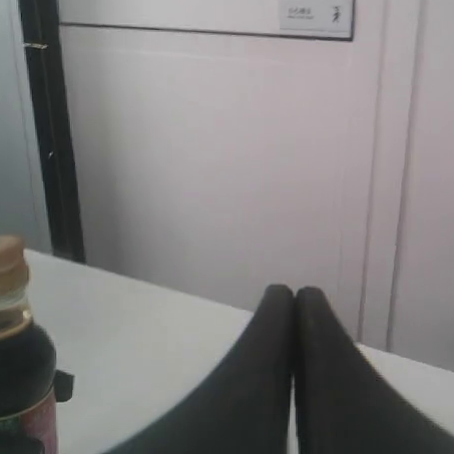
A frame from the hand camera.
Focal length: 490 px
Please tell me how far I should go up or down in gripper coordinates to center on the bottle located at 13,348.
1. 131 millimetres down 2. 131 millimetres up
1

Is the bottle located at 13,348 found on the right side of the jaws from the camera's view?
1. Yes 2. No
2

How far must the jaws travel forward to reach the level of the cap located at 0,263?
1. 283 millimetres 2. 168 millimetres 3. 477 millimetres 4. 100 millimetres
2

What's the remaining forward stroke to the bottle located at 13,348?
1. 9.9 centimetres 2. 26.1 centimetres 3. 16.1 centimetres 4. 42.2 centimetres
3

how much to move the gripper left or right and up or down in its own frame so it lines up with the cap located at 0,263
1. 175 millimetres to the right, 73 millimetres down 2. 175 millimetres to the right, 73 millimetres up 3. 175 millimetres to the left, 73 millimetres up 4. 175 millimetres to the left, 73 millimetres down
4

